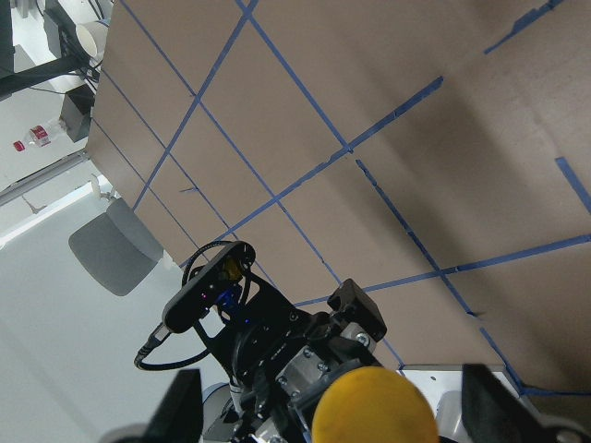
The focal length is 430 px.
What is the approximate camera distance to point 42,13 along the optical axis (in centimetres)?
132.7

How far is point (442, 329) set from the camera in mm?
730

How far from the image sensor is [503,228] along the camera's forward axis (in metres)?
0.543

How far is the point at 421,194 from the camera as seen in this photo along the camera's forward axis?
1.955ft

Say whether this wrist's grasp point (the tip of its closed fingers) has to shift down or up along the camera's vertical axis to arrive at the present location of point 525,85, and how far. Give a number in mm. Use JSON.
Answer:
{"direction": "up", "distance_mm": 197}

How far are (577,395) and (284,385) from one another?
55.2 cm

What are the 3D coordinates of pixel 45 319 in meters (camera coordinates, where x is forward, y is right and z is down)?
(2.117, -1.242, 0.479)

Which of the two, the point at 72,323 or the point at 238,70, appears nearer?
the point at 238,70

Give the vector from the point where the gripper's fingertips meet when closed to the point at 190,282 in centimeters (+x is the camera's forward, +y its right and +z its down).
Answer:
(20.4, -10.2, -0.7)

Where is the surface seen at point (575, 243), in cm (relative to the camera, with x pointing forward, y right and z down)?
(49.2, 32.1, 2.3)

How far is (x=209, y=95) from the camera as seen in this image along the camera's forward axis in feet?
2.544

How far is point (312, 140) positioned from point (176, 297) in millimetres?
395

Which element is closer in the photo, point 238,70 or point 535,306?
point 535,306

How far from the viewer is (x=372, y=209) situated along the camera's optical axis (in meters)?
0.676

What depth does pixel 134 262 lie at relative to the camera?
2165 millimetres

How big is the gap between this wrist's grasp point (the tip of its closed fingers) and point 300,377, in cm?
13.0

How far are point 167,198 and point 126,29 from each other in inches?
17.80

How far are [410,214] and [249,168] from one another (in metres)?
0.336

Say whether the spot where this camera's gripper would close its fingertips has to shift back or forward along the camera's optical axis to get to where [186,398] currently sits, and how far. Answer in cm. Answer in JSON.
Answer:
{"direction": "back", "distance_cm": 3.4}

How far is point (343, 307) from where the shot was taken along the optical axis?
0.944 ft

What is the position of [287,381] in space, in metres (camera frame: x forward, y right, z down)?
(0.286, -0.006, 0.106)

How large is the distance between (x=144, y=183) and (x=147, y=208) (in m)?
0.113

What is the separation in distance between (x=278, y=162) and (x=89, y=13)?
0.880 metres

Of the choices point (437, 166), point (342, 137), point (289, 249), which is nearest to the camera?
point (437, 166)

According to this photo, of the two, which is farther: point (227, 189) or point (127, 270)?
point (127, 270)

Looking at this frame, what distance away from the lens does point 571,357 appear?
0.589m

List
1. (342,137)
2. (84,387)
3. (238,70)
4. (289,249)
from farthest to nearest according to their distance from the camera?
(84,387), (289,249), (238,70), (342,137)
